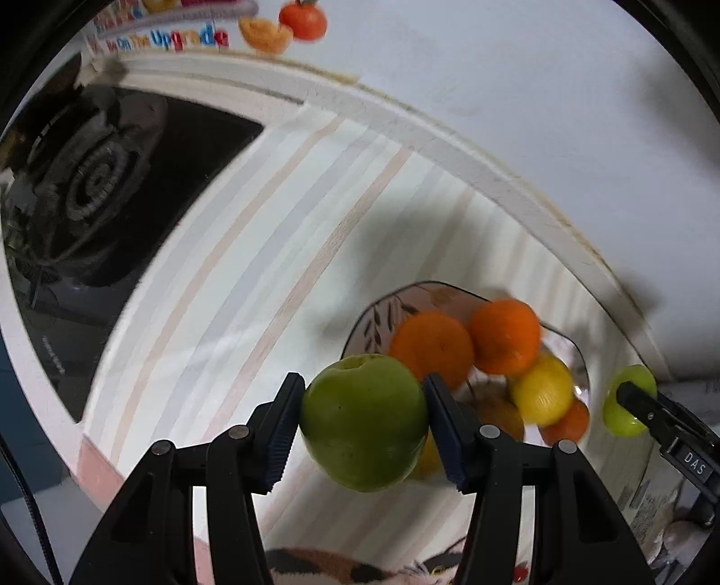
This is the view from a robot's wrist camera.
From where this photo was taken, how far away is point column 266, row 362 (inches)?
~8.2 in
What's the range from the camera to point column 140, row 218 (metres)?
~0.207 m
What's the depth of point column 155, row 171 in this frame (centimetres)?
~21.6 cm
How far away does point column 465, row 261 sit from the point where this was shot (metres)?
~0.248 m
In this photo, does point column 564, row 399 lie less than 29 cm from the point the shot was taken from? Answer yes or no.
Yes
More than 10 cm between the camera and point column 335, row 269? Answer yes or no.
Yes
